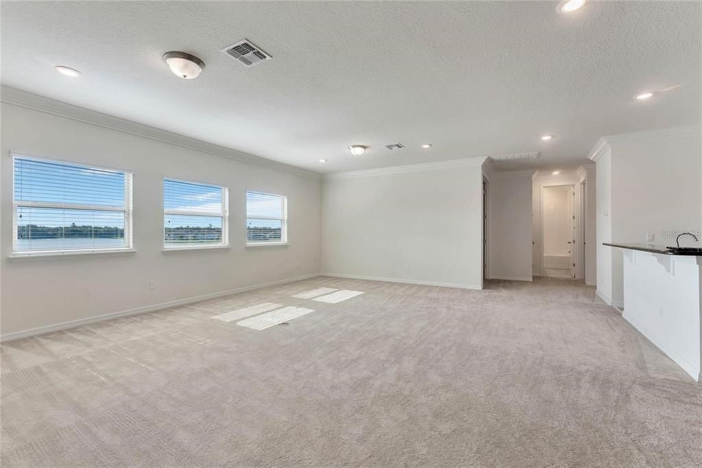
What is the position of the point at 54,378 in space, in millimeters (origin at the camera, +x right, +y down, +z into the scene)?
(-2408, 1172, 2406)

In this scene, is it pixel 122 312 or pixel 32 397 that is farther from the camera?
pixel 122 312

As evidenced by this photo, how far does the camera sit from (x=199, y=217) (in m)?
5.11

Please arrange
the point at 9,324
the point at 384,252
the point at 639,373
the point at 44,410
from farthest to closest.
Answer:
1. the point at 384,252
2. the point at 9,324
3. the point at 639,373
4. the point at 44,410

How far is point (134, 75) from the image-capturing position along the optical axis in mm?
2855

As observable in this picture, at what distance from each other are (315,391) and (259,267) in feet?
14.1

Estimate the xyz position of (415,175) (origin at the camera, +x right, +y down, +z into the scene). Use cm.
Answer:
(147, -133, 673)

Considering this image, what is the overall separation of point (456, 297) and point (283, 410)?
13.4ft

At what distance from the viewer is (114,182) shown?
4.04m

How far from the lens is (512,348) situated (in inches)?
118

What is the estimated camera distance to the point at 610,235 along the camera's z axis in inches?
184

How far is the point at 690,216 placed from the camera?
4227mm

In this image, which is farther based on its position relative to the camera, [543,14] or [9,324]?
[9,324]

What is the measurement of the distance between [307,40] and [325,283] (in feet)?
17.2

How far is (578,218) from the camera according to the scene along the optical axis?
7.27 meters

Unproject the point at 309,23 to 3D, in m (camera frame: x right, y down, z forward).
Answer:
(-0.30, -1.50, 2.12)

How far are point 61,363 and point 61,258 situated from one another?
4.96 feet

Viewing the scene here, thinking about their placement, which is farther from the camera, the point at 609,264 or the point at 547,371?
the point at 609,264

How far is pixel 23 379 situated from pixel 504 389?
12.5ft

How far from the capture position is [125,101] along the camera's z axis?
3.44 metres

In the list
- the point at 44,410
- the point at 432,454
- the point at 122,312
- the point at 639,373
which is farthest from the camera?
the point at 122,312

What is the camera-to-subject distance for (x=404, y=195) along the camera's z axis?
271 inches

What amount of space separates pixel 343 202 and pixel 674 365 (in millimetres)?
6208
